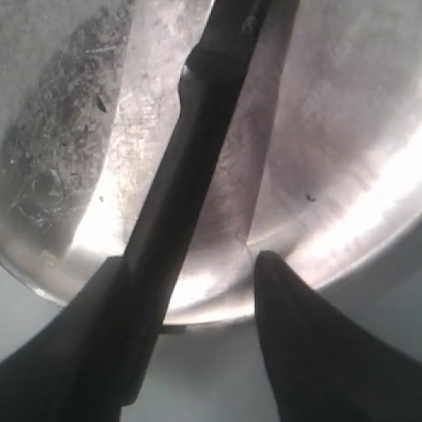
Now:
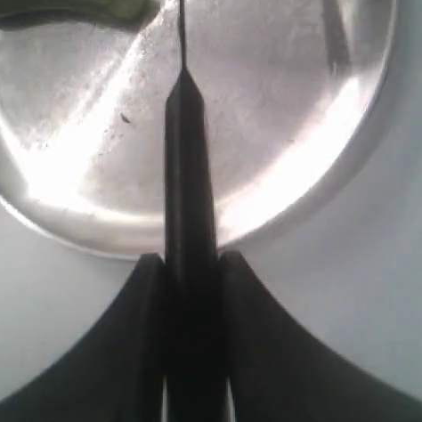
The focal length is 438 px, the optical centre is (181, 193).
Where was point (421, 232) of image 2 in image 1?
out of view
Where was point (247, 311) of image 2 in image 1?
on the gripper
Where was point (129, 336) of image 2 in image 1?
on the gripper
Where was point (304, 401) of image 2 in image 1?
on the gripper
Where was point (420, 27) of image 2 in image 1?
out of view
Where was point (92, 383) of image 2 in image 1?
on the gripper
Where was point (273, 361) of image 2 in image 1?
on the gripper
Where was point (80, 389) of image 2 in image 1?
on the gripper
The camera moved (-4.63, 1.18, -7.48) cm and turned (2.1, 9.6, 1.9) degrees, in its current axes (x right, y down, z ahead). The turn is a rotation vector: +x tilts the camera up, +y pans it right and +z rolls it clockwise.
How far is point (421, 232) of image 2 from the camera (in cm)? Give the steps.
Match in image 1: out of view, so can't triangulate
Estimated depth ≈ 20.6 cm
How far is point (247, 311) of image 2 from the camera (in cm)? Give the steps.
Match in image 1: it moves with the camera, so can't triangulate
Estimated depth ≈ 8.6 cm
